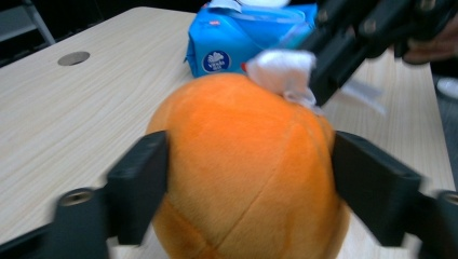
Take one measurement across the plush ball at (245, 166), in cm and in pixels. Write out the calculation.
True size ≈ 6.1 cm
Edges: (170, 166), (331, 166)
Apparent size = 331 − 170 = 161 px
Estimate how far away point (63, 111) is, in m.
0.289
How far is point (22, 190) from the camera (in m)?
0.211
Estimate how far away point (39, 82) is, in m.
0.339
